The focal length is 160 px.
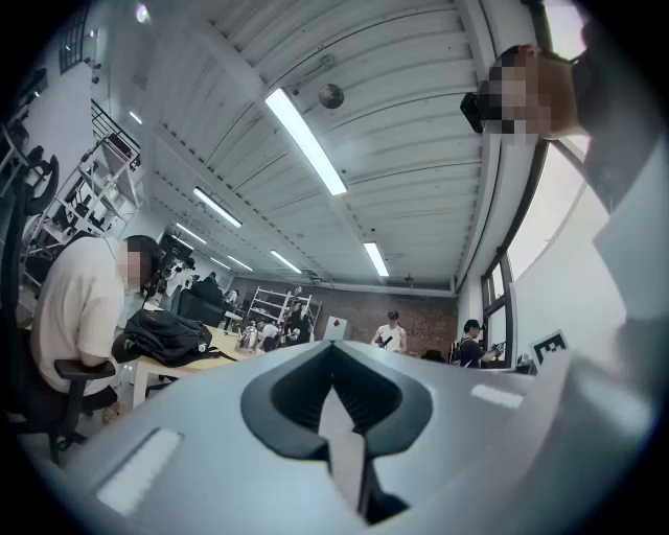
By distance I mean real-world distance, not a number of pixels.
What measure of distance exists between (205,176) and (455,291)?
5299 millimetres

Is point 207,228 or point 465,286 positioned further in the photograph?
point 207,228

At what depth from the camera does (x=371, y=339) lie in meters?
3.69

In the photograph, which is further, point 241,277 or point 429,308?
point 241,277

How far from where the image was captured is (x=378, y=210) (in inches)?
82.70

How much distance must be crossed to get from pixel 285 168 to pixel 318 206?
29.18 inches

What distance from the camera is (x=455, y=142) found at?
3.299ft

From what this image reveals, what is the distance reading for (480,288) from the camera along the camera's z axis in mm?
2284

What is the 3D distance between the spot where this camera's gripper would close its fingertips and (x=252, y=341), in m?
1.12

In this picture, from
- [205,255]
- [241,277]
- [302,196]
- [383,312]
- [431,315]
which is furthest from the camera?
[241,277]

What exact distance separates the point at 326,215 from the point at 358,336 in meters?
3.08

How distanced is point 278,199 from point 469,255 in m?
3.22

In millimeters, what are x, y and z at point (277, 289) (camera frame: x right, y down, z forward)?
(-1995, 762, 5347)

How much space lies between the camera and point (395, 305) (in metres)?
3.80

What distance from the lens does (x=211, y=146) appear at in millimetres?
1593

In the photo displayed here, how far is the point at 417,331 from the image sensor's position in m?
3.24

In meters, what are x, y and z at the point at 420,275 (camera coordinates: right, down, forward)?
(2.014, 0.161, 3.391)

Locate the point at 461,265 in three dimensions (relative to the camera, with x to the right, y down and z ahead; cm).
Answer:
(238.7, -4.7, 248.4)

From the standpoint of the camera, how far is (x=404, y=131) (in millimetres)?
1100

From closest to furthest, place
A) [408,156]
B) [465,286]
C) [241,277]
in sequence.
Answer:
[408,156] < [465,286] < [241,277]

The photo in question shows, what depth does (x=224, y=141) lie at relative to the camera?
1.51 metres

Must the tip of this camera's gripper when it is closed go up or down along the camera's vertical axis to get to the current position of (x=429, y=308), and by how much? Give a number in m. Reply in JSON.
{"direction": "down", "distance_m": 0.907}

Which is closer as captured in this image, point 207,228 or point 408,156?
point 408,156

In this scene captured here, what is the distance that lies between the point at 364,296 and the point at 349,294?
46.2 cm

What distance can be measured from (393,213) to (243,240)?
4.12 meters

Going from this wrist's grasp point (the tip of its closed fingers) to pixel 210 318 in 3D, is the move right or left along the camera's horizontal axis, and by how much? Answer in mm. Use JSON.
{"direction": "left", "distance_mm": 1246}

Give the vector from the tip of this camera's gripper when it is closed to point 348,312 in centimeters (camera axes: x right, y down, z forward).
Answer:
(39.9, 120.0, 420.3)
